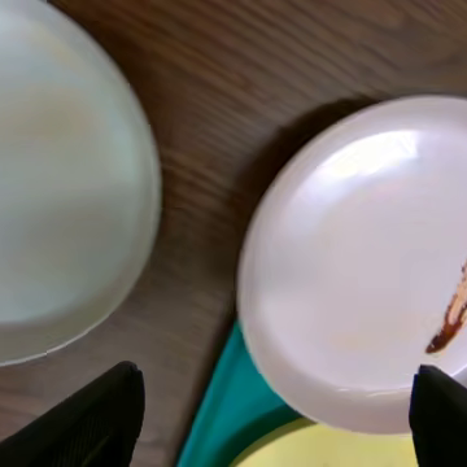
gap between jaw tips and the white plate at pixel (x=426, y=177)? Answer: I estimate 17.2 centimetres.
